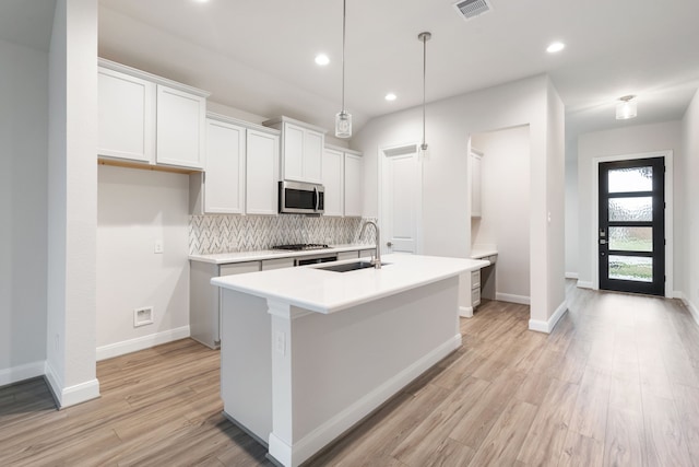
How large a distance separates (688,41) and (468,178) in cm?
228

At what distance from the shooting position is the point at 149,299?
132 inches

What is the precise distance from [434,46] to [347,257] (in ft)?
8.92

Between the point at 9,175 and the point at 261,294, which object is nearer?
the point at 261,294

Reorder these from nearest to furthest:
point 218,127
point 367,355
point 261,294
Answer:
point 261,294 → point 367,355 → point 218,127

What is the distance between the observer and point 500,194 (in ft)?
18.0

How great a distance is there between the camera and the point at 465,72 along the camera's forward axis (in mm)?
3783

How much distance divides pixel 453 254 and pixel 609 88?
273 cm

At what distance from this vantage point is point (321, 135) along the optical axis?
4.69 meters

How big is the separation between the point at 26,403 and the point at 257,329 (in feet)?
6.04

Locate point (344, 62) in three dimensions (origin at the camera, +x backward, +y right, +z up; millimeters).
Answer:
(-3520, -51, 1763)

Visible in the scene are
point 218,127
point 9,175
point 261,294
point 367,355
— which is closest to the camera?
point 261,294

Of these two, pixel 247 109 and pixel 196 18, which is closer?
pixel 196 18

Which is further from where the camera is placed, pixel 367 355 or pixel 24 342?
pixel 24 342

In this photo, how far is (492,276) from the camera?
551 centimetres

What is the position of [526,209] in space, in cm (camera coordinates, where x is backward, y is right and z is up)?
(-522, 272, 37)

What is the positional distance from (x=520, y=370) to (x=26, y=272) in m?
4.08

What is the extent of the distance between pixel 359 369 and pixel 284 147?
115 inches

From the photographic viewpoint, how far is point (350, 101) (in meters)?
4.70

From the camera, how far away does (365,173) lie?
546 cm

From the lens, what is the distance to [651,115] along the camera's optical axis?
517cm

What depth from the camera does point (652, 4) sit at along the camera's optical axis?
2.59 m

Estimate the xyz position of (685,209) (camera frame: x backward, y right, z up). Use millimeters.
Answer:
(-5105, 5041, 361)
